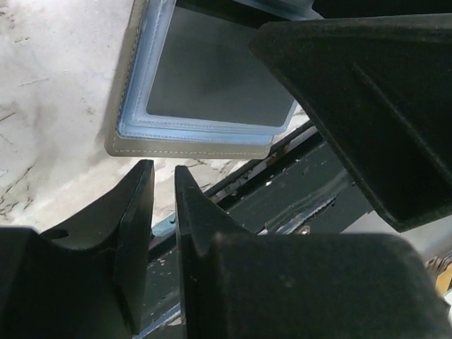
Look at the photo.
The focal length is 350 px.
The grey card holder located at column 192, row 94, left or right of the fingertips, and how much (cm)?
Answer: From here, 1.4 centimetres to the right.
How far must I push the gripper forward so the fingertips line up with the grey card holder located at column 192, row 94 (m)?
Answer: Approximately 0.034 metres.
